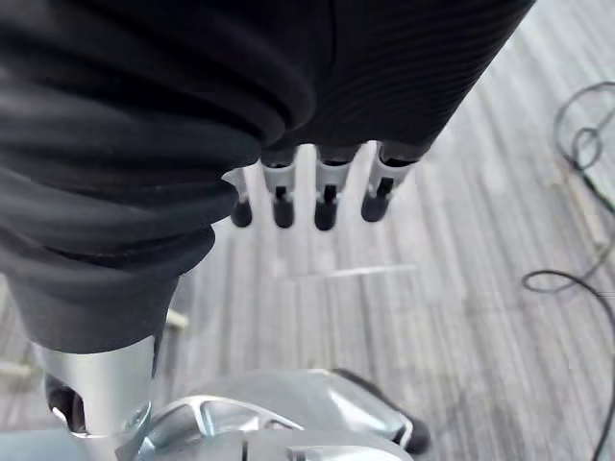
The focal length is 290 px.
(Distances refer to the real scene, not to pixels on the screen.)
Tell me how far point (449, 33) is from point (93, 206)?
0.068m

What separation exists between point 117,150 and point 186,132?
0.012m

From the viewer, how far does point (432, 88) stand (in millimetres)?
63

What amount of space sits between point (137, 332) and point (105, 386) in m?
0.032

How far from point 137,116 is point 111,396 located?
0.100m

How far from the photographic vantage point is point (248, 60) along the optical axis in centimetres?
4.8

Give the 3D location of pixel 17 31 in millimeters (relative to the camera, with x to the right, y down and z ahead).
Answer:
(-41, -30, 40)

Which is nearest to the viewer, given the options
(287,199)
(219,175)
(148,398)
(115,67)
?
(115,67)

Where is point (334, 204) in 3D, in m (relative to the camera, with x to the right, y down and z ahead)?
(0.019, -0.021, 0.161)

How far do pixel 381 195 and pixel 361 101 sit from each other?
3.36 inches

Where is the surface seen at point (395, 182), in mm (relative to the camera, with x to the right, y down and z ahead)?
(44, -27, 135)

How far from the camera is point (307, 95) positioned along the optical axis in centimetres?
6.2

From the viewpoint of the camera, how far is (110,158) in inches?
1.81

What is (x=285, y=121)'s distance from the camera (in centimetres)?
6.8

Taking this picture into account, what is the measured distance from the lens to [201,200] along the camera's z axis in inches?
2.32

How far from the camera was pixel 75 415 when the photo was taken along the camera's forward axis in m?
0.109

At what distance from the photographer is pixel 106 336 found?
0.260 ft

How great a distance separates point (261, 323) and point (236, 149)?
0.674 m

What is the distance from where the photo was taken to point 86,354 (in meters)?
0.083

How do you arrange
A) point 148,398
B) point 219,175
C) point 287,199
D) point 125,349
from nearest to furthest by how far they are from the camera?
point 219,175 < point 125,349 < point 148,398 < point 287,199

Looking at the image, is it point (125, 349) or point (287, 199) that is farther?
point (287, 199)

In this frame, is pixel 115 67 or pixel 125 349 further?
pixel 125 349
